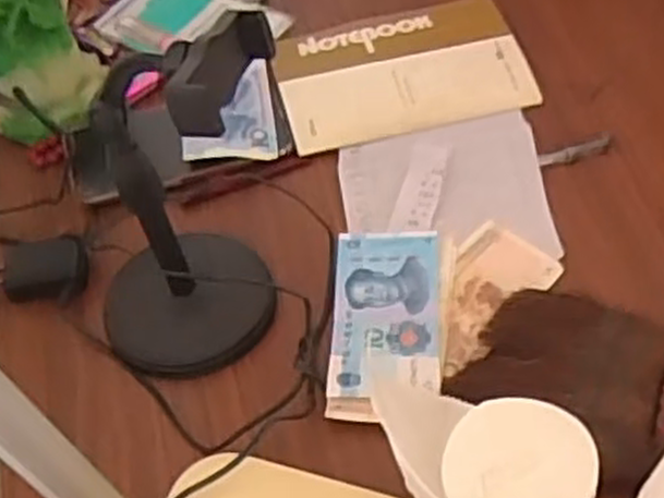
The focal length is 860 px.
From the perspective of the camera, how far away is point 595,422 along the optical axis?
0.477 m

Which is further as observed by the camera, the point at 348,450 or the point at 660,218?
the point at 660,218

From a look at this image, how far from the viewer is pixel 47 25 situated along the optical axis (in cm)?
65.3

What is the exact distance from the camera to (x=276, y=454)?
505 mm

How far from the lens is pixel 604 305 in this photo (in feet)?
1.771

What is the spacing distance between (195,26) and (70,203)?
207 millimetres

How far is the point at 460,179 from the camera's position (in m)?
0.629

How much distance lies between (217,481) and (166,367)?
0.097m

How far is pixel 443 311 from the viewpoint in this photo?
57.1cm

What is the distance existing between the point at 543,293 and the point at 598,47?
265 millimetres

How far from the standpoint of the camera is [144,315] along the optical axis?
0.574 metres

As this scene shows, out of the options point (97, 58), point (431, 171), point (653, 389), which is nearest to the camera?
point (653, 389)

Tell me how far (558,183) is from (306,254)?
0.648ft

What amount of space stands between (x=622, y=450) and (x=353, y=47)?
16.48 inches

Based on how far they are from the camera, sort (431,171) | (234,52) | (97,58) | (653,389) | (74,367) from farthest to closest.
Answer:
(97,58), (431,171), (74,367), (653,389), (234,52)

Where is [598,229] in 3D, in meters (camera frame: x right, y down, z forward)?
(0.193, -0.015, 0.611)

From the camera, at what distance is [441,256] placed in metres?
0.596

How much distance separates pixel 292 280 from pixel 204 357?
0.127 m

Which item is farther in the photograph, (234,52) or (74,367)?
(74,367)

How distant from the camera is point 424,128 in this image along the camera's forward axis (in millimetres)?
688

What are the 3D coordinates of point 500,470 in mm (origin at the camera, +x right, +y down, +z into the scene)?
(76, 99, 373)

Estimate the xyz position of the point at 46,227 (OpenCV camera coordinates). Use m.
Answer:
(-0.203, -0.014, 0.655)

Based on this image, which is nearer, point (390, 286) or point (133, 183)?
point (133, 183)
